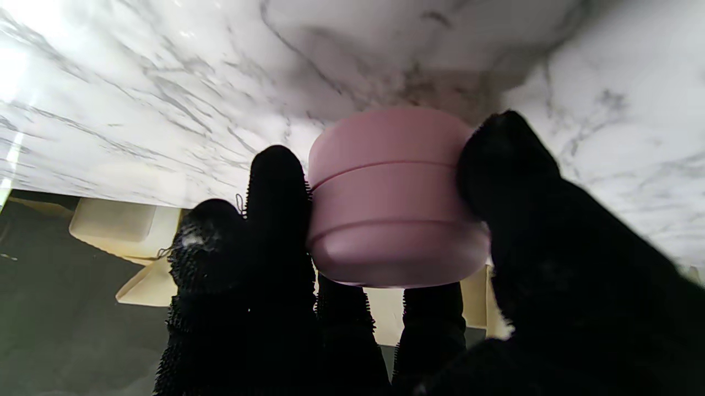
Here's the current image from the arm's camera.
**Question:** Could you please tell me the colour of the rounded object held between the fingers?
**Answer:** Pink

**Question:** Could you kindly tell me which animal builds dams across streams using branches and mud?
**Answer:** The beaver

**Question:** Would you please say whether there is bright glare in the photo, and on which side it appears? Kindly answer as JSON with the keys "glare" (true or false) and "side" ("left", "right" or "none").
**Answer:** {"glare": true, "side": "left"}

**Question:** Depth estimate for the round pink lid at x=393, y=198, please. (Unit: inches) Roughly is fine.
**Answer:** About 3 inches.

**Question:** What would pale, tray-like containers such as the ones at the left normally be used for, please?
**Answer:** Holding or storing things

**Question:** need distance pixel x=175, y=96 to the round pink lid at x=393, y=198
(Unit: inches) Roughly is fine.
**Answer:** About 4 inches apart.

